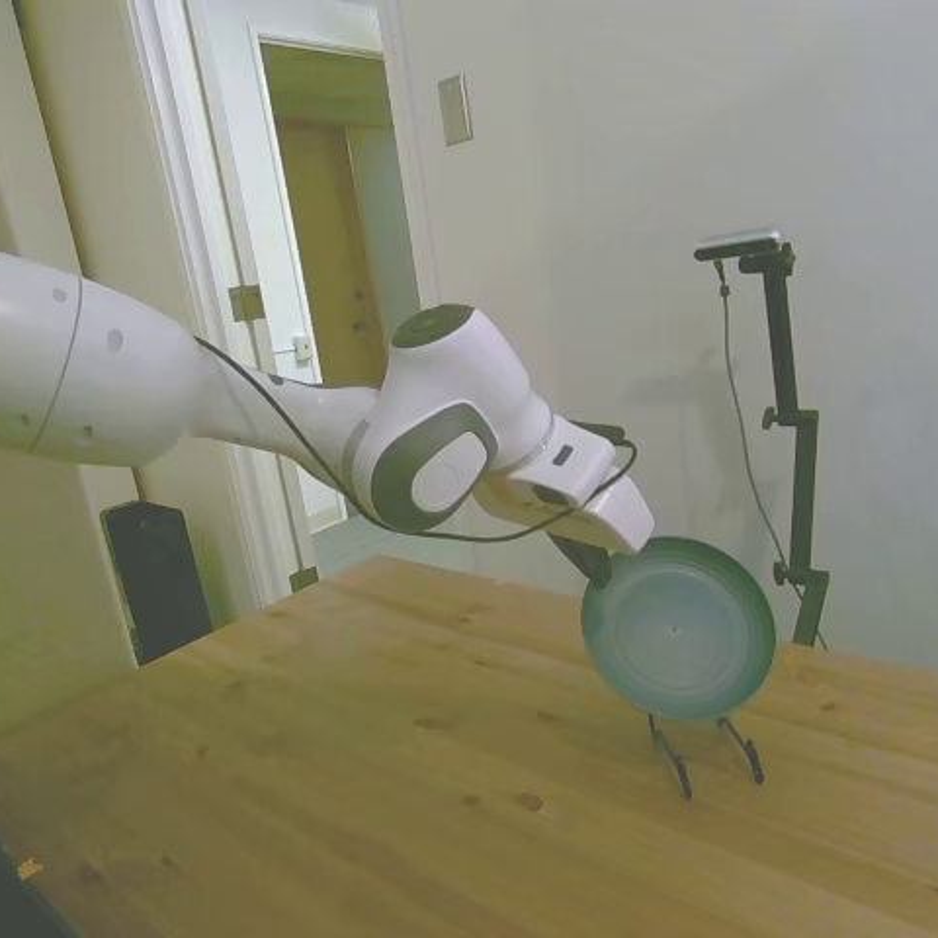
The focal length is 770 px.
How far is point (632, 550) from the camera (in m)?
0.660
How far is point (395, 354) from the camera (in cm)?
59.1
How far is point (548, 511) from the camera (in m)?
0.704
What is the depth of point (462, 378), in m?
0.583
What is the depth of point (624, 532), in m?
0.646
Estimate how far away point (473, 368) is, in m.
0.585
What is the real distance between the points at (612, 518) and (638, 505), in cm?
3.1
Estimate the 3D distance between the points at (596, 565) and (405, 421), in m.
0.287
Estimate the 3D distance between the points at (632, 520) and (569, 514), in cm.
6.1
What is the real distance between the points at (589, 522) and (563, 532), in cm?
5.4
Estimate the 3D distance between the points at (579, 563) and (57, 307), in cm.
52.0
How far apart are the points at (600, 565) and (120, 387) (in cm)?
48.7
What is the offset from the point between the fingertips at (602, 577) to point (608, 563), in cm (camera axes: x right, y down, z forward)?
0.4, -1.6, -1.6
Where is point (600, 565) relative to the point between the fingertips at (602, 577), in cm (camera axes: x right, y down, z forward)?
-0.6, -1.6, -2.8
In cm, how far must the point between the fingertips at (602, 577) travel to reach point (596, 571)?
3.4
